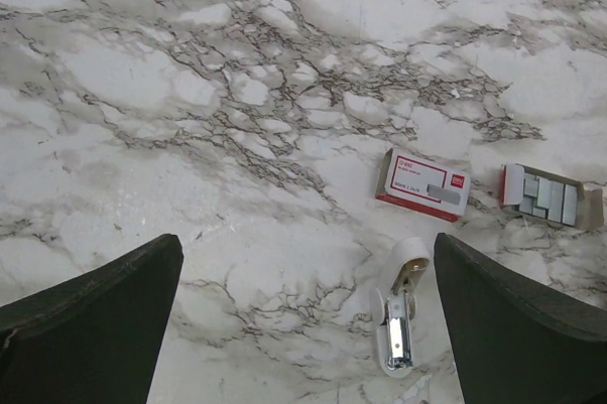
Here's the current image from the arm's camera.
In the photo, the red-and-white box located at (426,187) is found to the right of the gripper.
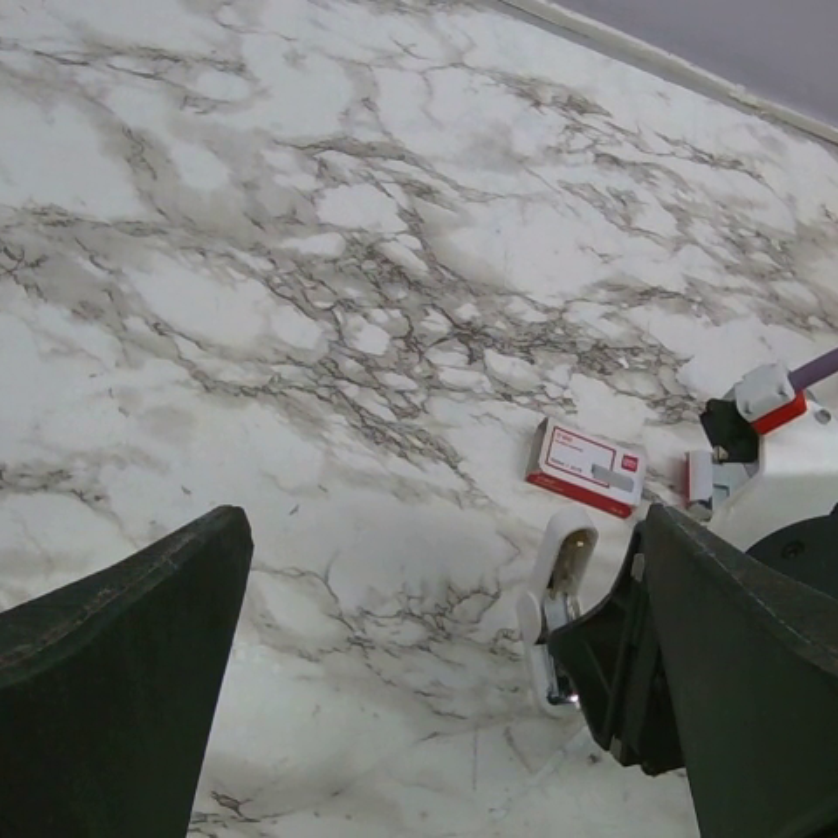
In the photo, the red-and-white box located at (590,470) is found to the right of the gripper.
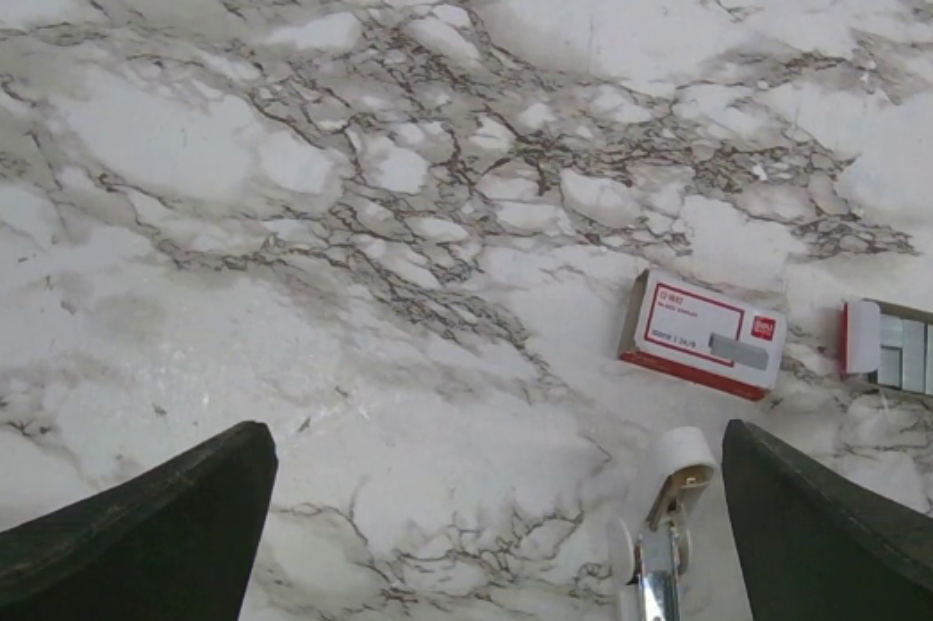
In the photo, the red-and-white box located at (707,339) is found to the right of the gripper.
